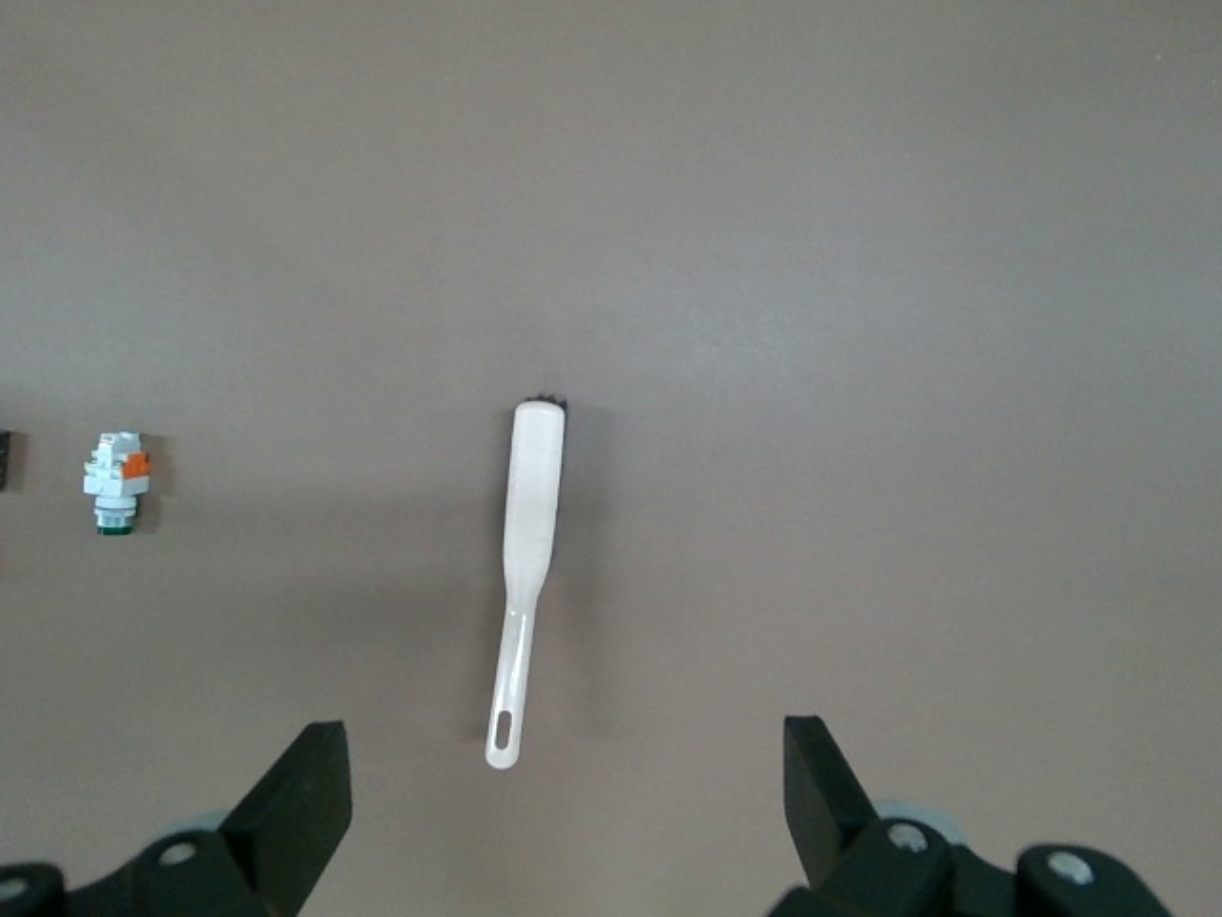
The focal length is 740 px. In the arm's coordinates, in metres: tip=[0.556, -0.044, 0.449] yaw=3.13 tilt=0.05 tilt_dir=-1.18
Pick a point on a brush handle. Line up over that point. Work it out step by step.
Brush handle: pixel (503, 749)
Going straight down, the gripper lands at: (608, 496)
Gap right in the picture ≈ -0.082 m
Gap up in the picture ≈ -0.188 m
Picture right, in the arm's axes = (cos(yaw), sin(yaw)) = (cos(3.13), sin(3.13)) = (-1.000, 0.012)
Picture up, in the arm's axes = (-sin(yaw), cos(yaw)) = (-0.012, -1.000)
Move = gap right * picture right + gap up * picture up = -0.082 * (-1.000, 0.012) + (-0.188) * (-0.012, -1.000) = (0.084, 0.187) m
Goal = tip + move = (0.556, -0.044) + (0.084, 0.187) = (0.640, 0.143) m
Distance to move = sqrt(0.084^2 + 0.187^2) = 0.205 m
Lined up already (within 0.02 m)? 0.205 >= 0.02, so no
